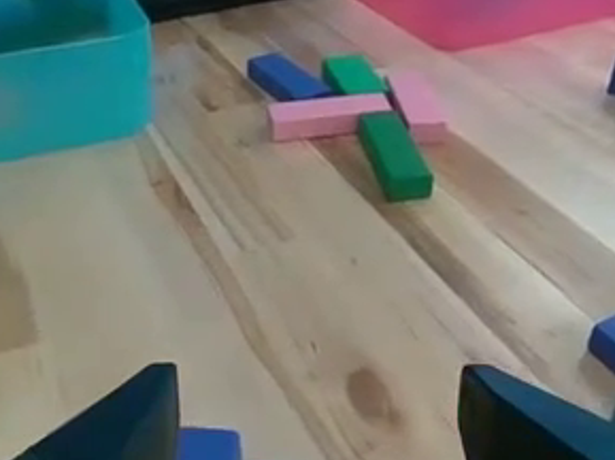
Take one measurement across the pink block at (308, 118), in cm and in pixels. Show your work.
True size: about 6.7 cm
Opposite edges: (271, 122), (379, 111)
Size in pixels = sqrt((379 - 271)^2 + (122 - 111)^2) = 109 px
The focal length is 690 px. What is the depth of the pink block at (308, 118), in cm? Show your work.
Distance from the camera = focal length * true size / size in pixels = 690 * 6.7 / 109 = 42.4 cm
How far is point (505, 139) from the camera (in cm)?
42.5
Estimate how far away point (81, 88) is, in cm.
41.2
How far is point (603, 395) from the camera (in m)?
0.270
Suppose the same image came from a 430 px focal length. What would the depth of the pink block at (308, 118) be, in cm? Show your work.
Distance from the camera = focal length * true size / size in pixels = 430 * 6.7 / 109 = 26.4 cm
